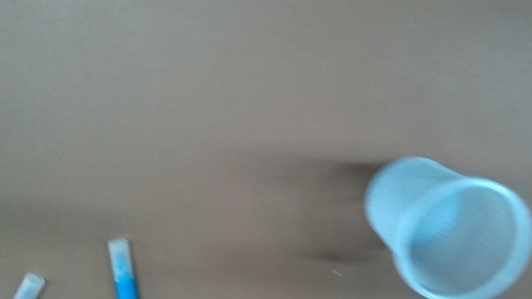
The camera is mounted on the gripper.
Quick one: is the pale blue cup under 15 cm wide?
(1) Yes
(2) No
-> 1
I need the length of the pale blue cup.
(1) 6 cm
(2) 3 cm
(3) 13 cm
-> 3
